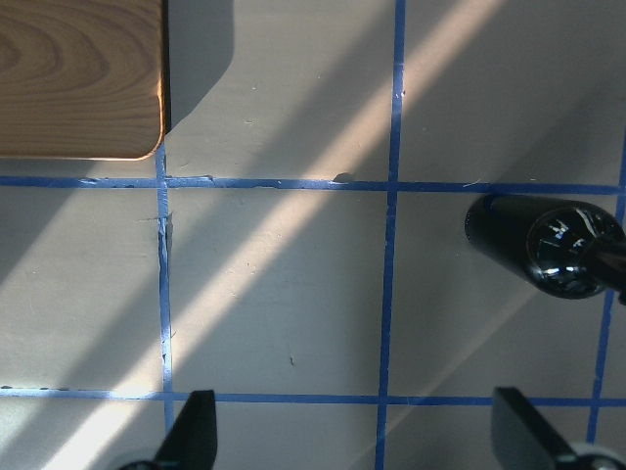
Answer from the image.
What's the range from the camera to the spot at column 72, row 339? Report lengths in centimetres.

Roughly 49.7 cm from the viewpoint.

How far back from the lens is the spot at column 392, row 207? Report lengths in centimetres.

The camera is 47.5 cm from the spot at column 392, row 207.

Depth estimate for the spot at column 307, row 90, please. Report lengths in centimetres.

Somewhere near 45.6 cm.

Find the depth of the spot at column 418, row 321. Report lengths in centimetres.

Roughly 49.4 cm.

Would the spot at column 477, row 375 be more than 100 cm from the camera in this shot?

Nope

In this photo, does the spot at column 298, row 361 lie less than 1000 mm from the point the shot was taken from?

Yep

